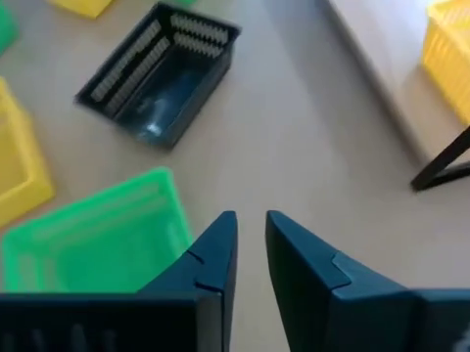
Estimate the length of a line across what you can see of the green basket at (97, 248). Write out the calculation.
True span ~ 15.3 cm
Edge pixels: (4, 288), (184, 214)
Span in the image = sqrt((184 - 4)**2 + (288 - 214)**2) = 195 px
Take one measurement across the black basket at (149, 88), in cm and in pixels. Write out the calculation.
True span ~ 11.6 cm
Edge pixels: (124, 41), (207, 99)
Span in the image = sqrt((207 - 124)**2 + (99 - 41)**2) = 101 px
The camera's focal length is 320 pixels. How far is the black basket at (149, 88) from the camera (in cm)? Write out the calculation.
Depth = focal length * true span / span in the image = 320 * 11.6 / 101 = 36.8 cm
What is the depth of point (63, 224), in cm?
27.8
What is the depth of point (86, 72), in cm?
41.0
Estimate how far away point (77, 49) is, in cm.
43.2
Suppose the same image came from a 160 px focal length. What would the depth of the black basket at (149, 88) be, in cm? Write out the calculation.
Depth = focal length * true span / span in the image = 160 * 11.6 / 101 = 18.4 cm
